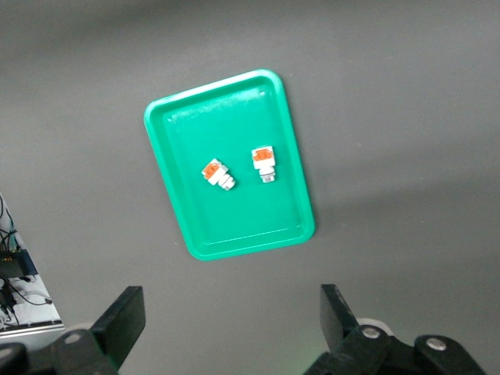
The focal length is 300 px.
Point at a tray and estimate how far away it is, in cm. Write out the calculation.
Location: (228, 117)
Endpoints: (208, 84), (255, 251)
Size in the image = √((255 − 208)² + (251 − 84)²) = 173 px
Real size ≈ 33.1 cm
Distance from the camera = focal length × real size ÷ size in the image = 300 × 33.1 ÷ 173 = 57.4 cm
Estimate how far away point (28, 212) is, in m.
0.687
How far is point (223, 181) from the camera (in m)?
0.579
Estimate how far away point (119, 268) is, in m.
0.697
